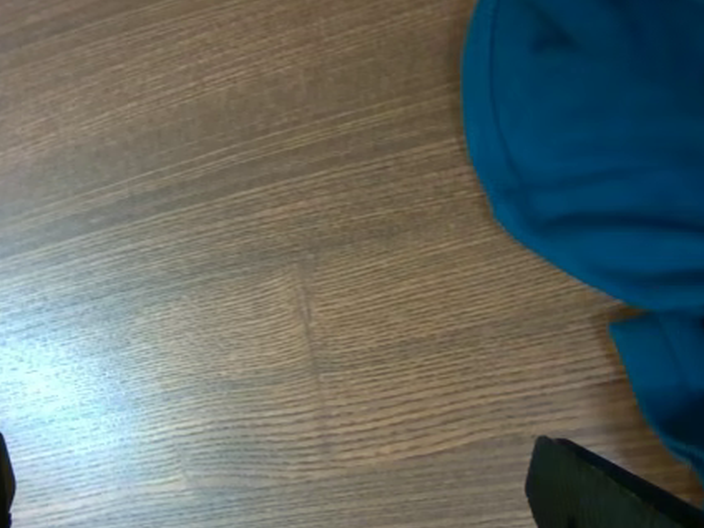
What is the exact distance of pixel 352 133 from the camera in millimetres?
277

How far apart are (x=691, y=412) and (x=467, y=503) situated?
0.316 feet

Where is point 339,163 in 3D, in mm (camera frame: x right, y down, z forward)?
(-7, -51, 275)

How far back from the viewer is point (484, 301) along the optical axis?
25.7 centimetres

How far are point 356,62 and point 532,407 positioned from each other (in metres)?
0.19

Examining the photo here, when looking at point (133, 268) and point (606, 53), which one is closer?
point (606, 53)

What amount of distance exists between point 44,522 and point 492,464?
0.23 metres

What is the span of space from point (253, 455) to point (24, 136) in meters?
0.23

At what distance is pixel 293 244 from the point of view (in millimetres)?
272

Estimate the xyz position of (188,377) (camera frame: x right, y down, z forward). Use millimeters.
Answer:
(-84, 58, 267)

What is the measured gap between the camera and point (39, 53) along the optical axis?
30.7 centimetres

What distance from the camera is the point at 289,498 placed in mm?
254

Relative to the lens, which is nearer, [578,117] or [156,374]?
[578,117]

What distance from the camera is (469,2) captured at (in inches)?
11.02

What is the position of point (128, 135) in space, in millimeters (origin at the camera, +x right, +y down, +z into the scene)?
(-127, -73, 292)

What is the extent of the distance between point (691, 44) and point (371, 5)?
5.74 inches

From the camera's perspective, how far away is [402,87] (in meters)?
0.28

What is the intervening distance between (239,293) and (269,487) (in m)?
0.10

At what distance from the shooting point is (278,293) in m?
0.27

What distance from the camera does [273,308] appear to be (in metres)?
0.27

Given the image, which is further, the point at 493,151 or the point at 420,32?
the point at 420,32
